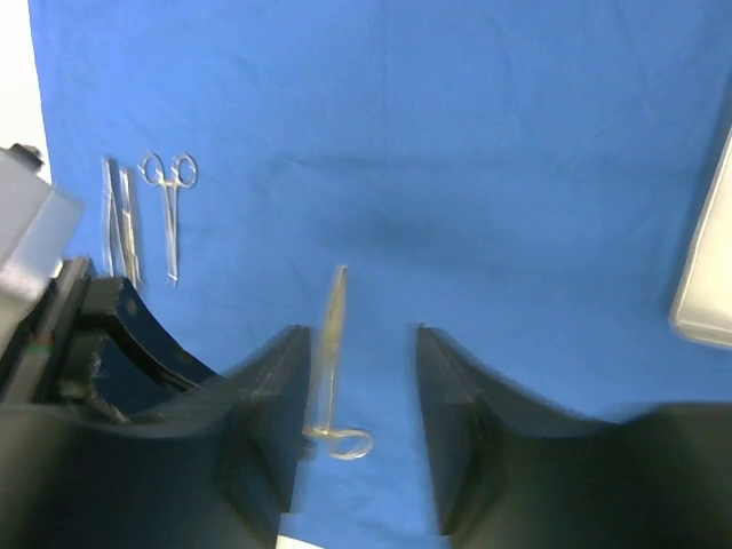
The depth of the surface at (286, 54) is 35.1 cm.
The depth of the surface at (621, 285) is 29.7 cm.
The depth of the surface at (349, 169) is 35.1 cm.
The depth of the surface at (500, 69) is 29.9 cm.
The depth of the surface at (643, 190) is 28.2 cm.
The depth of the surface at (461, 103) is 31.2 cm.
